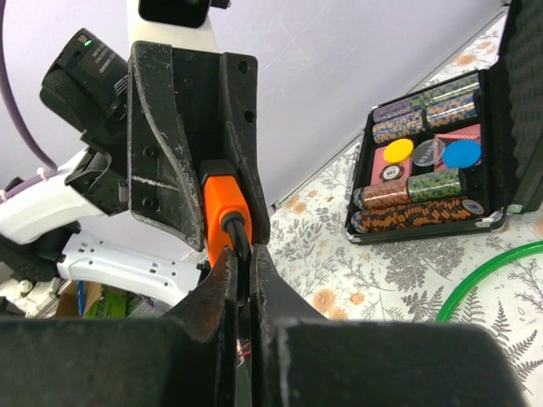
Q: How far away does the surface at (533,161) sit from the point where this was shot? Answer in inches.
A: about 14.2 inches
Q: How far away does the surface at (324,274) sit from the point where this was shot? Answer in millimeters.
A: about 596 millimeters
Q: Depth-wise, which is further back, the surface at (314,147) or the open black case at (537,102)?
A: the surface at (314,147)
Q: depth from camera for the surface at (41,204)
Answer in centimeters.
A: about 39.6 centimeters
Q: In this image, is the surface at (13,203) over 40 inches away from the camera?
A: no
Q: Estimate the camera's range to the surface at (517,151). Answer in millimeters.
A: about 458 millimeters
